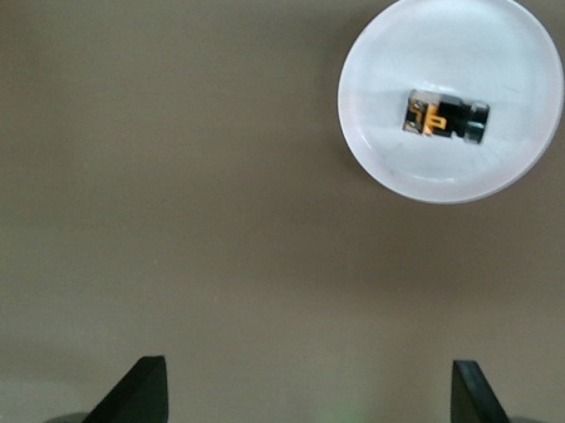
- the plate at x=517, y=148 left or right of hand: right
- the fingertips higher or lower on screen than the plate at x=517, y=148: lower
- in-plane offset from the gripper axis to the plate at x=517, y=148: 16 centimeters to the right, 7 centimeters up
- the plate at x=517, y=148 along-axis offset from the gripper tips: 27 centimeters
